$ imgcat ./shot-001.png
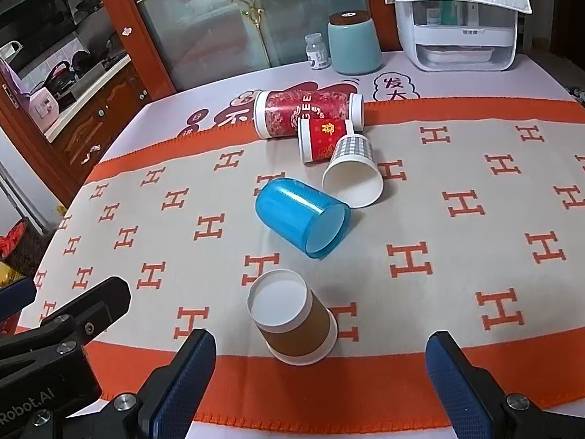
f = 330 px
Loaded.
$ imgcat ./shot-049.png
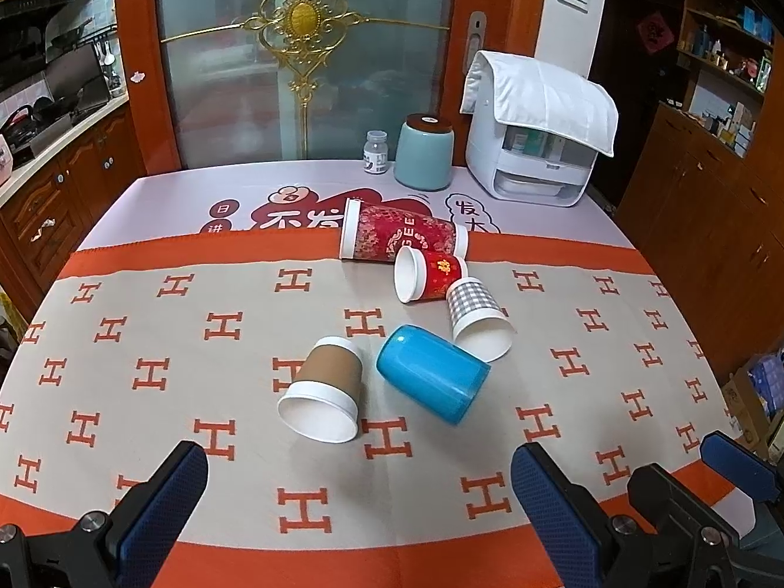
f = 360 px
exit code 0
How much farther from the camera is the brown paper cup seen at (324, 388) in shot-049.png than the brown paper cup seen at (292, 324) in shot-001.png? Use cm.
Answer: 6
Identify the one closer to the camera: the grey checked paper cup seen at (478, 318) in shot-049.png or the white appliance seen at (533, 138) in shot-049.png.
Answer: grey checked paper cup
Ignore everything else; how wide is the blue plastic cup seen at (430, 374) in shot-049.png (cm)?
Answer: 7
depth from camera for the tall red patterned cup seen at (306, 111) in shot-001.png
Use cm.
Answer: 48
